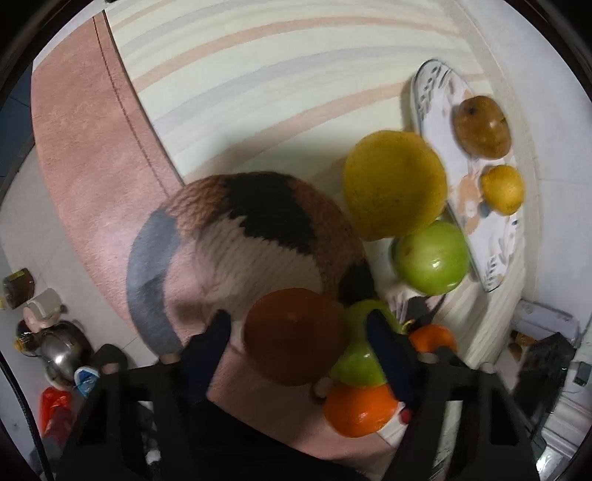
**Which is at a greater distance from the camera, the dark red-brown fruit located at 294,336 or pixel 134,364?**
pixel 134,364

**How far into the scene is the knitted cat-face mat located at 255,236, counting from the camera?**
approximately 0.129 m

**Is pixel 370,177 less than 0.17 m out from the lens? Reply YES or NO.**
YES

**is the camera less than 0.07 m away from pixel 255,264
Reply YES or NO.**
NO

**Depth to pixel 128,153, please.**
approximately 0.095 m

